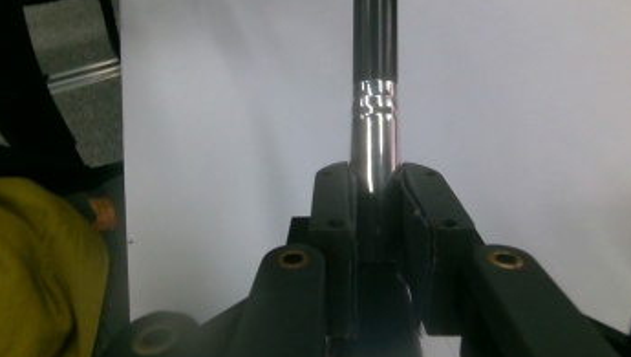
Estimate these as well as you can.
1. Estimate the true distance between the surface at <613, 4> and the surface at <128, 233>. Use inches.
Roughly 16.1 in in a straight line.
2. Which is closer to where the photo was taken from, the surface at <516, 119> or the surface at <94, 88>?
The surface at <516, 119> is closer to the camera.
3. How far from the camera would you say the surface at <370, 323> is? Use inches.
Its depth is about 3.4 in.
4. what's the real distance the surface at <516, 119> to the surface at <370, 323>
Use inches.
It comes to 8.8 in.
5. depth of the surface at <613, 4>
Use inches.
The surface at <613, 4> sits about 12.4 in away.
